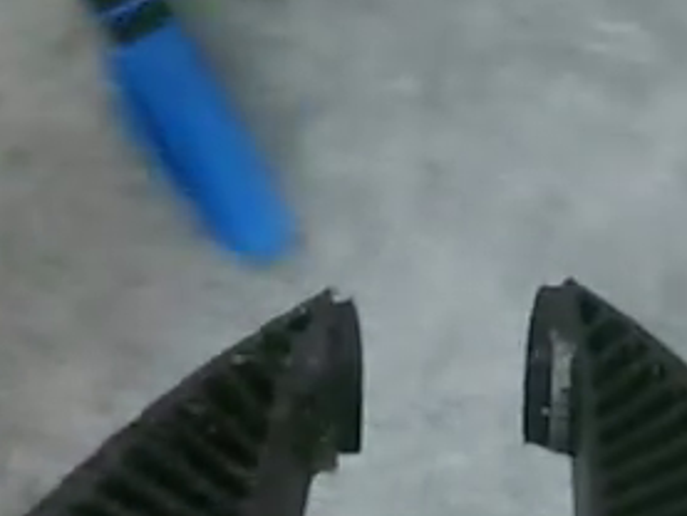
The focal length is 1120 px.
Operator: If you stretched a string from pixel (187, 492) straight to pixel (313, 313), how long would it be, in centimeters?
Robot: Somewhere around 3.3 cm.
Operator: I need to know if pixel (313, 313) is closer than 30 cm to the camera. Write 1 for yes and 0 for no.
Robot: 1
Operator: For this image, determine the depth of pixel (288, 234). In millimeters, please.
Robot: Estimated at 192 mm.
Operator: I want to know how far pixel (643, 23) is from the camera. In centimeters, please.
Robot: It's about 18.0 cm away.
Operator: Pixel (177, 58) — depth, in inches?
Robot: Pixel (177, 58) sits about 6.8 in away.
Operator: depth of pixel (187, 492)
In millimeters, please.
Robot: Roughly 103 mm from the viewpoint.
